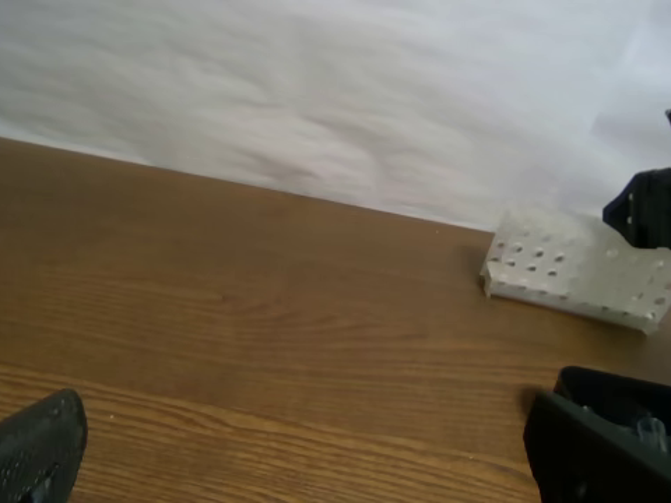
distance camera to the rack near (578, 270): 47.5 cm
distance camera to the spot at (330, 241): 54.5 cm
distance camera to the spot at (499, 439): 33.4 cm
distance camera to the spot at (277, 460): 28.0 cm
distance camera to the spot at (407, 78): 56.3 cm
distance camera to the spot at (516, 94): 57.2 cm
